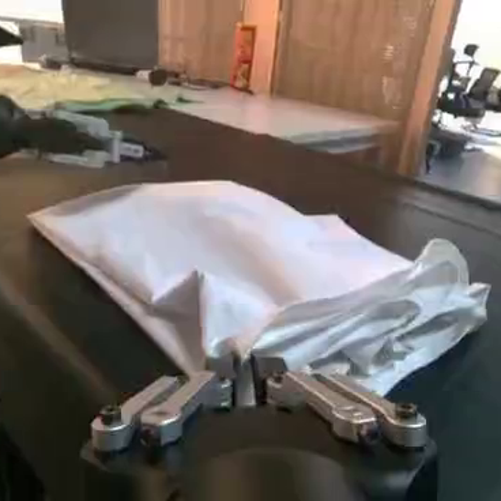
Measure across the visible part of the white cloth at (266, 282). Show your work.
True size ≈ 29.0 cm
Edge pixels: (76, 261), (484, 307)
Size in pixels = √((484 - 76)² + (307 - 261)²) = 411 px
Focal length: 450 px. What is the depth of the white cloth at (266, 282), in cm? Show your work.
Depth = focal length × true size / size in pixels = 450 × 29.0 / 411 = 31.8 cm
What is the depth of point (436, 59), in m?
1.007
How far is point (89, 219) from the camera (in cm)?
36.1
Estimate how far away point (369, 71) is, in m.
1.446
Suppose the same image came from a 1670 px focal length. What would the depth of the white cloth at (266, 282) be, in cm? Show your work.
Depth = focal length × true size / size in pixels = 1670 × 29.0 / 411 = 117.8 cm
